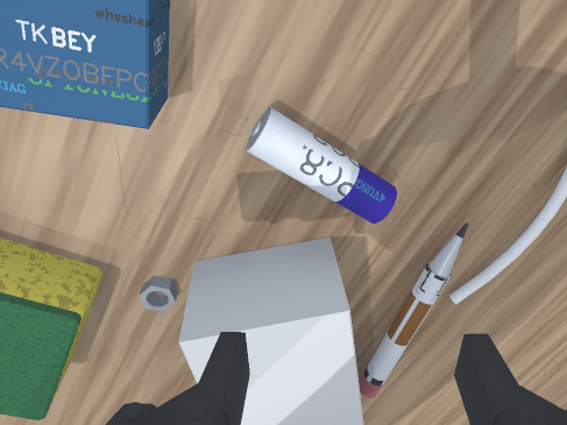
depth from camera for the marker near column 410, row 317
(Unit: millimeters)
242 millimetres.
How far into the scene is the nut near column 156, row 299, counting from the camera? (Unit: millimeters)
237 millimetres.
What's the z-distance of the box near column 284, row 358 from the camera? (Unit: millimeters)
187 millimetres.
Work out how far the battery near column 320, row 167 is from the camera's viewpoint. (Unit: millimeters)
185 millimetres.
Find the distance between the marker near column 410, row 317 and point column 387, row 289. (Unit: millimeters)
21 millimetres.
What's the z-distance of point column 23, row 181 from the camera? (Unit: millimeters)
204 millimetres.
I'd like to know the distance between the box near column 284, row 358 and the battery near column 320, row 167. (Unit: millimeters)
85 millimetres.
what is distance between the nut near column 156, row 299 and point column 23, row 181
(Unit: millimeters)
83 millimetres.
